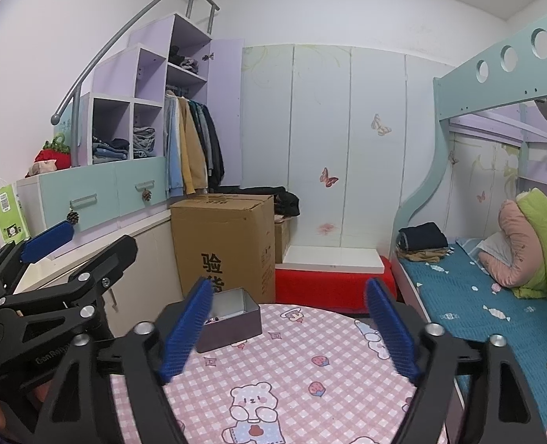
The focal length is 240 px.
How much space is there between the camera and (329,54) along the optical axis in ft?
4.419

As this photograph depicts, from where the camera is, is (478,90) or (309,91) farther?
(309,91)

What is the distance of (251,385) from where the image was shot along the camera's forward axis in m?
0.334

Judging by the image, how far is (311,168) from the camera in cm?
160.1

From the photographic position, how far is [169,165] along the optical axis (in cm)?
117.6

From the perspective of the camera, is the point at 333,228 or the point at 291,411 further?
the point at 333,228

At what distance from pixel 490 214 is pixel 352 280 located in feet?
4.244

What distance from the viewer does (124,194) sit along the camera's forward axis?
92.6 cm

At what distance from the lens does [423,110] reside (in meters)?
1.304

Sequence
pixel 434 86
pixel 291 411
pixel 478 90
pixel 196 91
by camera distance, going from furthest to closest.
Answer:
pixel 196 91 → pixel 434 86 → pixel 478 90 → pixel 291 411

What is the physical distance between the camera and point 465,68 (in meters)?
0.784

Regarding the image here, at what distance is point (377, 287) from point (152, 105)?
131.1 centimetres

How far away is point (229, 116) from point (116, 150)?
89.4 centimetres

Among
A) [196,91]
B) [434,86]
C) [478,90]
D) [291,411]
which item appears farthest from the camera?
[196,91]

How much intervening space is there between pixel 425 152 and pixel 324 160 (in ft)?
2.379

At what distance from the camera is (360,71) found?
52.63 inches

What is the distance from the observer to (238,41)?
1.379 meters

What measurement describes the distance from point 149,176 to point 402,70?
1.720 meters

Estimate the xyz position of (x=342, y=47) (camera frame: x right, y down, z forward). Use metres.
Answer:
(0.457, -1.214, 1.311)

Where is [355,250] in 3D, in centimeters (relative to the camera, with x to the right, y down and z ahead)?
(58.2, 20.2, 164.5)

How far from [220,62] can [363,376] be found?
73.52 inches

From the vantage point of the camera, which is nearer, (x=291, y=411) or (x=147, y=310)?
(x=291, y=411)

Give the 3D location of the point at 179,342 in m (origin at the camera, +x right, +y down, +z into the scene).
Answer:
(-0.035, 0.044, 0.077)
